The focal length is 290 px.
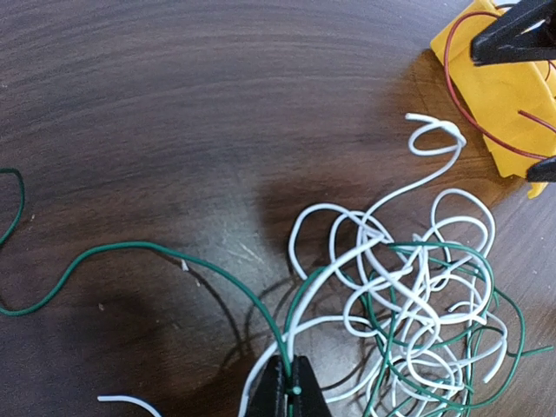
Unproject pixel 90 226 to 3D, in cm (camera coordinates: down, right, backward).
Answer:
(0.4, -7.9, -10.1)

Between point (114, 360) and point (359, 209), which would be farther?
point (359, 209)

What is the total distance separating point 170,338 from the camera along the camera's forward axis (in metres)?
0.100

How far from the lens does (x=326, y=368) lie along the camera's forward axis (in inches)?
4.60

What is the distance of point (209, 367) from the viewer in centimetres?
10.2

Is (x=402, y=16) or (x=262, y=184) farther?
(x=402, y=16)

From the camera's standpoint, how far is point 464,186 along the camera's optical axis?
0.183 metres

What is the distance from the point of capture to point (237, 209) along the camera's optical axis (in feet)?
0.406

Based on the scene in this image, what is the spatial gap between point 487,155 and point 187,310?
25.5cm

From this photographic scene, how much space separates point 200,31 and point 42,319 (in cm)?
16.9

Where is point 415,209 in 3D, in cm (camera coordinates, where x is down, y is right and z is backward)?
(-0.4, 7.6, -15.9)

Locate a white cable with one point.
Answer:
(408, 287)

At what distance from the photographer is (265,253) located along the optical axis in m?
0.122

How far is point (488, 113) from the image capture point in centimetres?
20.0

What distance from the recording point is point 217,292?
11.2 cm

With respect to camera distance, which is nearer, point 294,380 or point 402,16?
point 294,380

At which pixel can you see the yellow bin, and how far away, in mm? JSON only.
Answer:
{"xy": [499, 95], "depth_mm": 184}

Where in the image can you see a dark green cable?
(174, 252)

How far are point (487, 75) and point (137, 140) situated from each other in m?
0.263

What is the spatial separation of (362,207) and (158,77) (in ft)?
0.409
